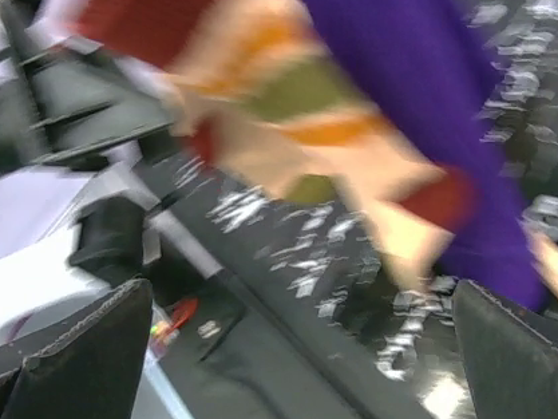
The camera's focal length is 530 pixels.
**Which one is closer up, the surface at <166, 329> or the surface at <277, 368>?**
Pretty sure it's the surface at <277, 368>.

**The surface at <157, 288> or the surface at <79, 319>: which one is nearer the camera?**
The closer one is the surface at <79, 319>.

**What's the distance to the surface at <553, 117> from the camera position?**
0.46 m from the camera.

